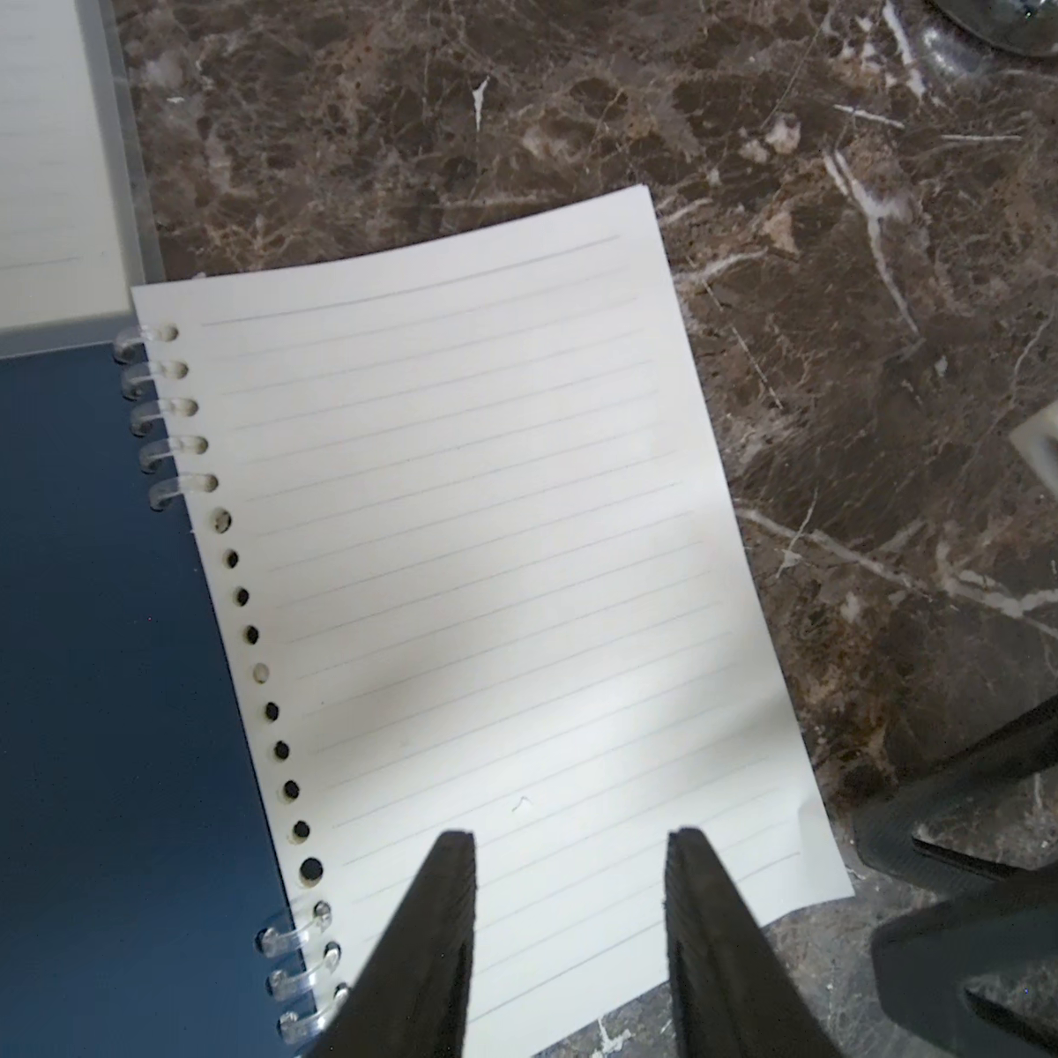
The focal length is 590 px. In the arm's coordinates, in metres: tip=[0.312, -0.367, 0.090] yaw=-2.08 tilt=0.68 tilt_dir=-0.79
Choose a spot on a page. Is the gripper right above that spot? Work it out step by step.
Page: at (489, 611)
Where the gripper would land: (510, 768)
Offset right in the image ≈ -0.007 m
Offset up in the image ≈ 0.041 m
Image right, in the arm's axes = (cos(yaw), sin(yaw)) = (cos(-2.08), sin(-2.08)) = (-0.487, -0.873)
Image up, in the arm's axes = (-sin(yaw), cos(yaw)) = (0.873, -0.487)
Move = offset right × image right + offset up × image up = -0.007 × (-0.487, -0.873) + 0.041 × (0.873, -0.487) = (0.039, -0.014) m
Target = tip + move = (0.312, -0.367) + (0.039, -0.014) = (0.351, -0.381) m
Distance to move = √(0.039² + (-0.014)²) = 0.041 m
Lined up (within 0.02 m)? 0.041 ≥ 0.02, so no
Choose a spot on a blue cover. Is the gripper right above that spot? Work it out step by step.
Blue cover: at (7, 883)
Where the gripper would land: (510, 768)
Offset right in the image ≈ -0.120 m
Offset up in the image ≈ -0.020 m
Image right, in the arm's axes = (cos(yaw), sin(yaw)) = (cos(-2.08), sin(-2.08)) = (-0.487, -0.873)
Image up, in the arm's axes = (-sin(yaw), cos(yaw)) = (0.873, -0.487)
Move = offset right × image right + offset up × image up = -0.120 × (-0.487, -0.873) + (-0.020) × (0.873, -0.487) = (0.041, 0.114) m
Target = tip + move = (0.312, -0.367) + (0.041, 0.114) = (0.353, -0.253) m
Distance to move = √(0.041² + 0.114²) = 0.121 m
Lined up (within 0.02 m)? 0.121 ≥ 0.02, so no
